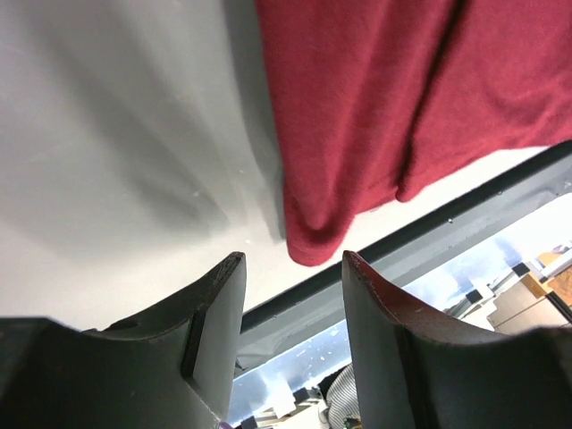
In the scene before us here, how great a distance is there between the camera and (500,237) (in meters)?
0.436

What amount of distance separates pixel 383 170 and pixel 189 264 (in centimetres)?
10.3

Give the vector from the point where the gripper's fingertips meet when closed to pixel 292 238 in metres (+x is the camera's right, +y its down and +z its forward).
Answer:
(0.000, -0.008, 0.013)

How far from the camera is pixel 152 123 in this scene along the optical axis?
99 mm

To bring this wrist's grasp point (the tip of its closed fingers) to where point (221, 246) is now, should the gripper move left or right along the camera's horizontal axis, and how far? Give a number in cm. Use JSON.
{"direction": "left", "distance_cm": 3.4}

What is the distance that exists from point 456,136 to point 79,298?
0.184 m

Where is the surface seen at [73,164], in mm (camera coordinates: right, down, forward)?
(-61, -14, 97)

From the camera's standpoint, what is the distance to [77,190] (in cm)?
10.5

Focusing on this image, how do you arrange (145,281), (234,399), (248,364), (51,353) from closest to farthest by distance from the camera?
(51,353)
(145,281)
(248,364)
(234,399)

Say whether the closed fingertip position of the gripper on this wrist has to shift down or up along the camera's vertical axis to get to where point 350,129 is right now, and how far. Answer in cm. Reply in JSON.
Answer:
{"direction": "up", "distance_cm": 4.9}

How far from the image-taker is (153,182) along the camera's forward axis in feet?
0.382

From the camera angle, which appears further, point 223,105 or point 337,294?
point 337,294

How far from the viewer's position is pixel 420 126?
14.6cm

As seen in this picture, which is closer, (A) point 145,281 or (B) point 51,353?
(B) point 51,353

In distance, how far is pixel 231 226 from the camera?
0.517 ft

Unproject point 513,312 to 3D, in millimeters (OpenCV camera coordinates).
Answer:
(2486, 1085, 3851)

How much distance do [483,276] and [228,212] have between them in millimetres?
668

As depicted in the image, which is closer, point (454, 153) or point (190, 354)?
point (190, 354)

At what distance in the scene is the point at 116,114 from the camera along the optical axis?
92 millimetres

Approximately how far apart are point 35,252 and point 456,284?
595 mm

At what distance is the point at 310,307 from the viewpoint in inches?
11.91

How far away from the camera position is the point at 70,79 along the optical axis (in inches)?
3.14

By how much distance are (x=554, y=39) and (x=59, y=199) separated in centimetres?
19.3

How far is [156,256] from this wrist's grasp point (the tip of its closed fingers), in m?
0.059

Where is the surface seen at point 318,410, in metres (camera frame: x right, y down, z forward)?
(0.075, 0.521, 0.924)

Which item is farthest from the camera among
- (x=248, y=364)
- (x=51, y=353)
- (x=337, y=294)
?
(x=248, y=364)
